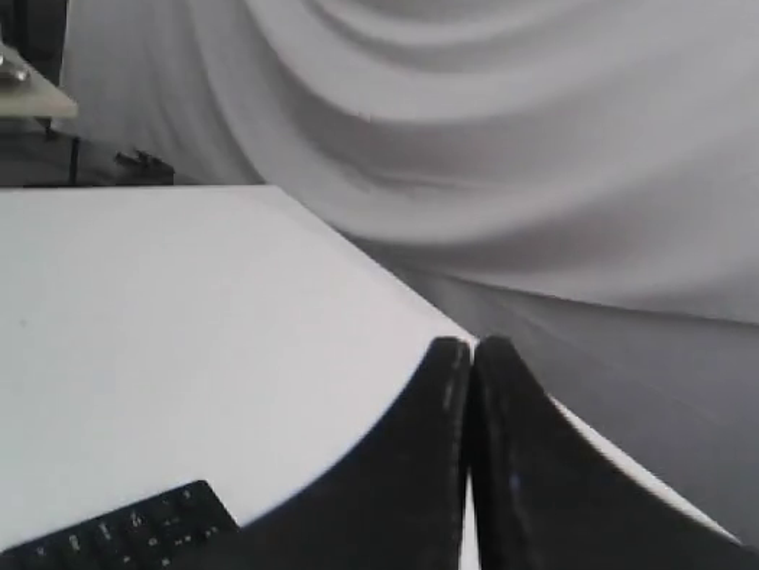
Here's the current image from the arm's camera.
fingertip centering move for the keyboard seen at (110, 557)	Left 22 cm, then down 28 cm.
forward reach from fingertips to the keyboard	26 cm.
